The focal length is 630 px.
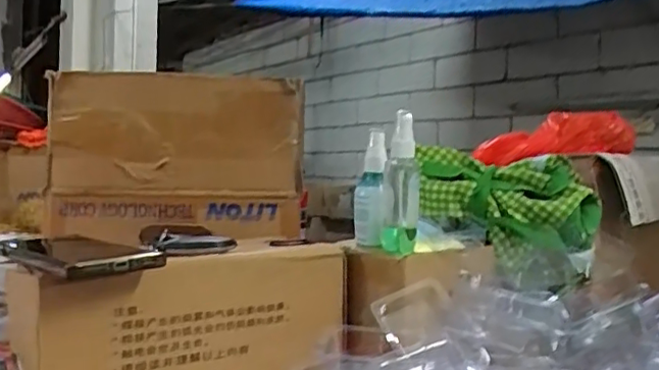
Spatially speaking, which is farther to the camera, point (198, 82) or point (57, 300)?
point (198, 82)

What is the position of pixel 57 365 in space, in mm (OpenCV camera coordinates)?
(-208, 138, 482)

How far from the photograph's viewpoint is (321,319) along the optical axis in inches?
23.77

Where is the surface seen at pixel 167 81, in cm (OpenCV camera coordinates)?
(-19.9, -12.8, 77.4)

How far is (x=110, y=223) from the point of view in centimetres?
79.8

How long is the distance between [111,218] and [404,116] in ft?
1.326

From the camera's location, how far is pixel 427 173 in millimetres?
716

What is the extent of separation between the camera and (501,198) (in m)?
0.688

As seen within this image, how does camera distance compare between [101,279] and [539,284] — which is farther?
[539,284]

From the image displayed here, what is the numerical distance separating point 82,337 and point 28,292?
12.0cm

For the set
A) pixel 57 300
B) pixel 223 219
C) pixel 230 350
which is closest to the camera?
pixel 57 300

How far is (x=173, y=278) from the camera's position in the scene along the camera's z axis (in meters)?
0.529

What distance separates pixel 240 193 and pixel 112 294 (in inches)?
12.96

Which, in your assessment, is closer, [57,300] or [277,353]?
[57,300]

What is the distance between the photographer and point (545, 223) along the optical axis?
65.7 centimetres

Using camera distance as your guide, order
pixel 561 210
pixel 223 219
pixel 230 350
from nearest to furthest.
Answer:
pixel 230 350, pixel 561 210, pixel 223 219

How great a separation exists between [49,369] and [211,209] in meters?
0.340

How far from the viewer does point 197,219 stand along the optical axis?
0.798 meters

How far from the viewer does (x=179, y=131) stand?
0.791 metres

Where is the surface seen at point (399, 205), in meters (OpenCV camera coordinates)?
(0.072, 0.021, 0.647)

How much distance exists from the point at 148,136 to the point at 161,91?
86 millimetres

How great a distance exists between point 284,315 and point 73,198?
36.3 cm

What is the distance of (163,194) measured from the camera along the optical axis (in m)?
0.803
